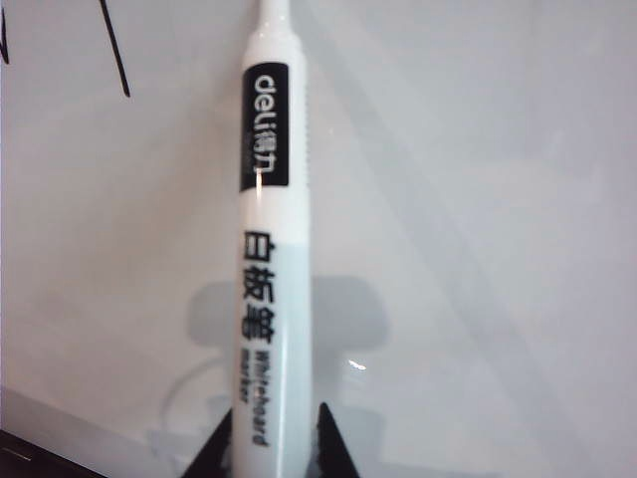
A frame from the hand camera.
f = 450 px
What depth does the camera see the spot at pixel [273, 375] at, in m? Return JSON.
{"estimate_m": 0.081}

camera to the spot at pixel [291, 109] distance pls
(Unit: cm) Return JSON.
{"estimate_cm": 9.7}

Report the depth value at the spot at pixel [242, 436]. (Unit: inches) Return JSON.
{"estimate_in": 3.1}

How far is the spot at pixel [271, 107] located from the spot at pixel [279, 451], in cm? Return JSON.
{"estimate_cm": 6.7}

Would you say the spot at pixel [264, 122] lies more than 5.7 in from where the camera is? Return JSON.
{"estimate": false}

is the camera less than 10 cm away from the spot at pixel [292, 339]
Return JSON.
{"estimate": true}

